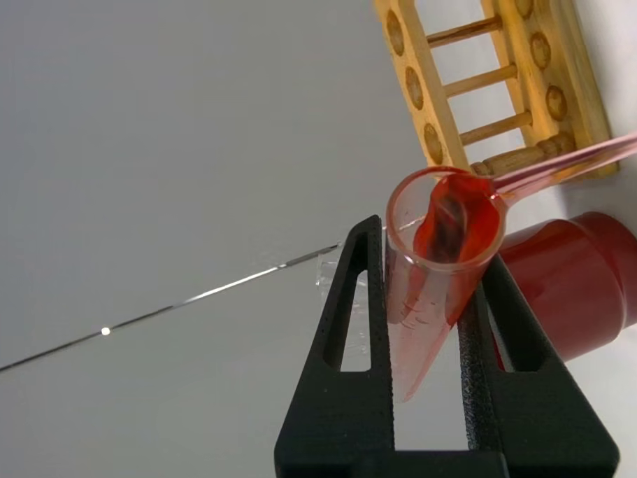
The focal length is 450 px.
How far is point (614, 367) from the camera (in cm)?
31.3
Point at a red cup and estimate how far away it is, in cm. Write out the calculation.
Location: (575, 259)
Edge pixels: (554, 220), (617, 333)
Span in the image = √((617 − 554)² + (333 − 220)²) = 129 px
Actual span ≈ 6.9 cm
Depth = focal length × actual span ÷ span in the image = 450 × 6.9 ÷ 129 = 24.1 cm
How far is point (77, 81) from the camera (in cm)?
38.9
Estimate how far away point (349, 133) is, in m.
0.435
